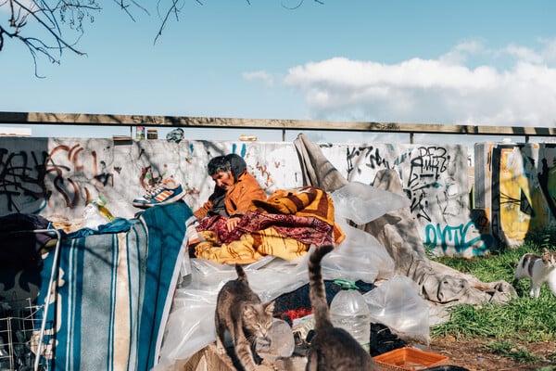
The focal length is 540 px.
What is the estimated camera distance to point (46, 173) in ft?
23.8

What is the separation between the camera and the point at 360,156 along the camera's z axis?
8914mm

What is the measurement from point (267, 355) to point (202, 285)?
1.07m

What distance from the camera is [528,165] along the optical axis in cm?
972

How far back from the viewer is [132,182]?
25.1 feet

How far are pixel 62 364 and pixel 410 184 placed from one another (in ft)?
22.5

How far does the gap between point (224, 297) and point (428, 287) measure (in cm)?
295

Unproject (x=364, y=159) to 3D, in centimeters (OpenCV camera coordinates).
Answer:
(143, -42, 894)

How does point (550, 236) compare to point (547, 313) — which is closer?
point (547, 313)

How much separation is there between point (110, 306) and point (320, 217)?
6.77 feet

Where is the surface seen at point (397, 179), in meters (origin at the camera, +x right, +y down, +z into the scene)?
(1.62, -0.08, 7.37)

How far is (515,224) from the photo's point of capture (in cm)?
954

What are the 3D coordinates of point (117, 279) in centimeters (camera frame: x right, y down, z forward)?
(-112, 66, 378)

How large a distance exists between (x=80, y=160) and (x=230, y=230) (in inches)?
134

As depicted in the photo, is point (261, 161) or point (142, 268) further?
point (261, 161)

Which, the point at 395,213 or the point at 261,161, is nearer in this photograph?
the point at 395,213

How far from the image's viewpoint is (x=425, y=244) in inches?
361

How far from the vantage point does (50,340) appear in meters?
3.56

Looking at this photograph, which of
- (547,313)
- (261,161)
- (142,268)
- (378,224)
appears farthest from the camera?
(261,161)

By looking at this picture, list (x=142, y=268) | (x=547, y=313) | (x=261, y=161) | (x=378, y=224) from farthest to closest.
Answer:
(x=261, y=161)
(x=378, y=224)
(x=547, y=313)
(x=142, y=268)

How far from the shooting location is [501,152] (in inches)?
376

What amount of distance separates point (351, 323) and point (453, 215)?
6266mm

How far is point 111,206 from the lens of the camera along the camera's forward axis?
242 inches
